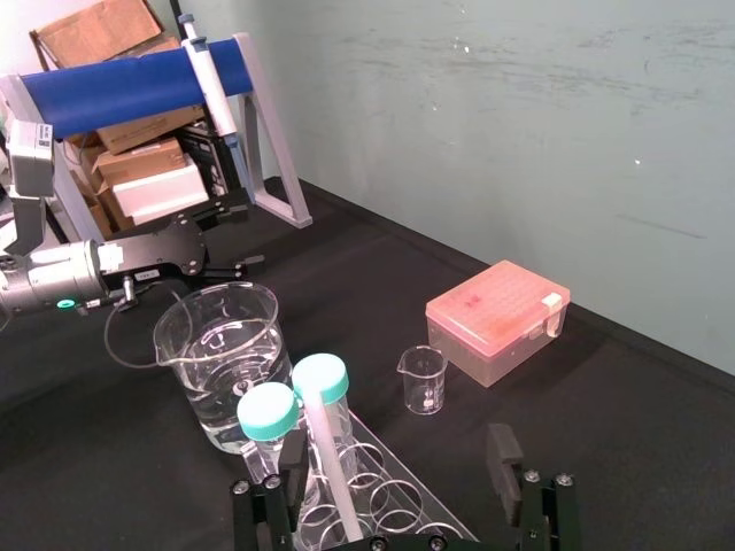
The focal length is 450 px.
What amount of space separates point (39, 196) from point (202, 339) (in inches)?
6.36

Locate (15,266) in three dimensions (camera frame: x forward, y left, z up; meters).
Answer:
(0.387, 0.308, 0.014)

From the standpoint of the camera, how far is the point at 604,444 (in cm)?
35.4

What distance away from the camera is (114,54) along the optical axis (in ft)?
5.216

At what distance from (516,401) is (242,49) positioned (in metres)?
0.563

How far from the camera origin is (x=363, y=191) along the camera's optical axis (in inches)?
49.29

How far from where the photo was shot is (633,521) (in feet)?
1.002

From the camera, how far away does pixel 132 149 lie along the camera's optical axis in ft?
5.637

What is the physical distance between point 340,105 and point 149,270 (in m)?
0.858

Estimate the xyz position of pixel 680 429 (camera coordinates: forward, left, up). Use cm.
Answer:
(35.7, -24.6, -11.7)

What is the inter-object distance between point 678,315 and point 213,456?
0.696 meters

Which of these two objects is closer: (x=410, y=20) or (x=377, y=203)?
(x=410, y=20)

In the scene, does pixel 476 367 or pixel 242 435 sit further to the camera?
pixel 476 367

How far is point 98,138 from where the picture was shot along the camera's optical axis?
6.279ft

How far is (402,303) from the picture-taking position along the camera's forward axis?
0.531 meters

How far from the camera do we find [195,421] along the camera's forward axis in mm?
415

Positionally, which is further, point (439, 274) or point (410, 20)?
point (410, 20)

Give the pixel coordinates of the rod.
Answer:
(327, 460)
